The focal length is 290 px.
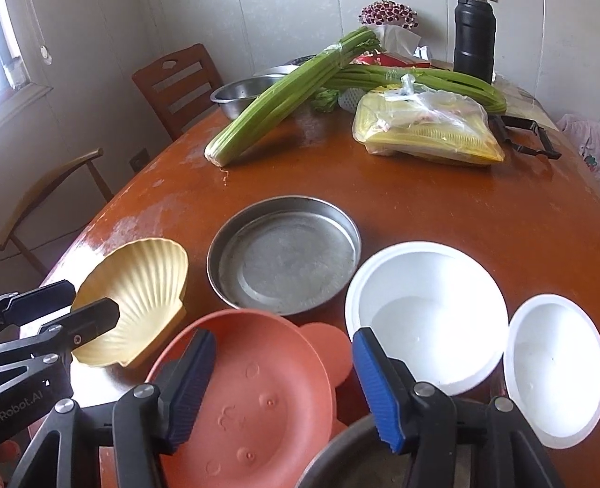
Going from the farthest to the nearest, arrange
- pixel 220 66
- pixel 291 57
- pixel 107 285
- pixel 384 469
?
pixel 220 66
pixel 291 57
pixel 107 285
pixel 384 469

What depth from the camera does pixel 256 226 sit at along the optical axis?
29.8 cm

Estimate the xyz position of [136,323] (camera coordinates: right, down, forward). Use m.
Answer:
(-0.153, 0.073, 0.231)

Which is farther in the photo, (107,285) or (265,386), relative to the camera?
(107,285)

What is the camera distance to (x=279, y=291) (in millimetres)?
246

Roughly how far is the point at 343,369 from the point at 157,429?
131mm

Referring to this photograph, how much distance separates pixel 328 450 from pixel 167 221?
1.041 ft

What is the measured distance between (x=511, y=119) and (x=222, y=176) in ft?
1.80

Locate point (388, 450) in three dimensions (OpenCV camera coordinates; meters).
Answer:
(0.056, 0.123, 0.135)

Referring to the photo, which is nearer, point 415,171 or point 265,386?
point 265,386

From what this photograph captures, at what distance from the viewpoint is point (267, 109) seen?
38.7 centimetres

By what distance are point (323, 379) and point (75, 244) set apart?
16.31 inches

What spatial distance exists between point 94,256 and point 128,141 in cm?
100.3

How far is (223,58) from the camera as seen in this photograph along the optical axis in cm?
106.8

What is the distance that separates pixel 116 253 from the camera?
272mm

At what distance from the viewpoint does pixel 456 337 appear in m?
0.19

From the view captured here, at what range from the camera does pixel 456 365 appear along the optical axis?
173 millimetres

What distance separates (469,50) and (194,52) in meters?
1.07

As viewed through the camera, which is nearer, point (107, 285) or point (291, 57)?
point (107, 285)

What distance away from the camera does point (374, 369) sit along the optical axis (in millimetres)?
87

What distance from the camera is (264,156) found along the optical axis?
0.41 meters

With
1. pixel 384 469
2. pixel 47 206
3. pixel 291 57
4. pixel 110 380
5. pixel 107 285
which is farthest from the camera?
pixel 291 57

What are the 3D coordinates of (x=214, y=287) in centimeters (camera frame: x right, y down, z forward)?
(-7.1, 3.6, 22.9)
